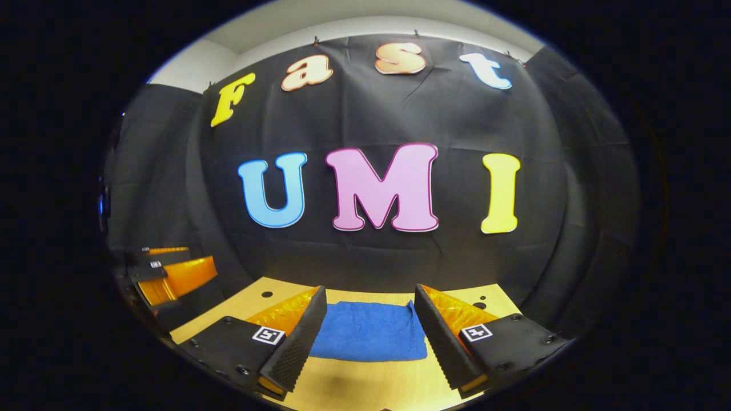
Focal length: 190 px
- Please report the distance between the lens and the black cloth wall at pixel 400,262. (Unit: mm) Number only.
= 621
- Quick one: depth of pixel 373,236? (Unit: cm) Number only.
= 61.6
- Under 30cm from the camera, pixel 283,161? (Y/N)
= N.
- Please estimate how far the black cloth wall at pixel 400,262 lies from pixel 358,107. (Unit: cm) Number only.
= 63.8
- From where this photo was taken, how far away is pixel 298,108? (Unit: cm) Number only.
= 57.1
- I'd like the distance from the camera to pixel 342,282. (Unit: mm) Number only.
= 693
